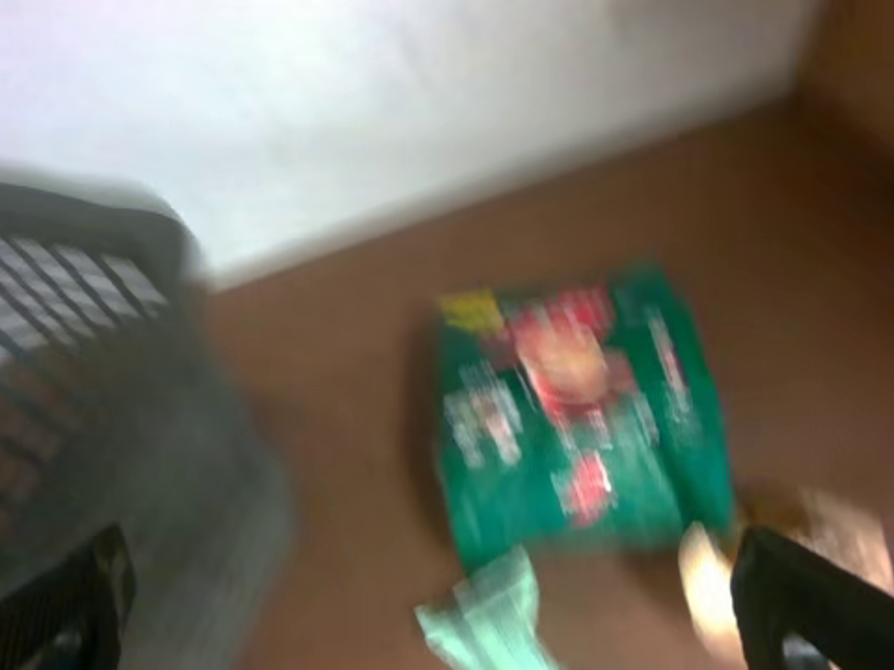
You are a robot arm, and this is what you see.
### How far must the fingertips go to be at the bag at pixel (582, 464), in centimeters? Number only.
33.2

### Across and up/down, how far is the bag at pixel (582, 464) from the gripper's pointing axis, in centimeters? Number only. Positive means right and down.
9.8, 17.9

